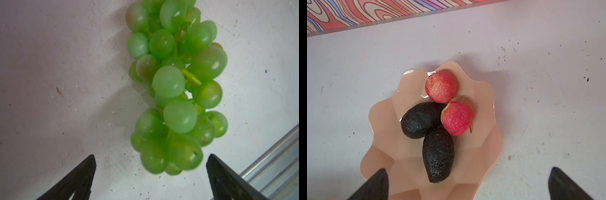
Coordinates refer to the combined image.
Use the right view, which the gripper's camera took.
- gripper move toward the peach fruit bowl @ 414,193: left 3 inches, down 8 inches, forward 5 inches
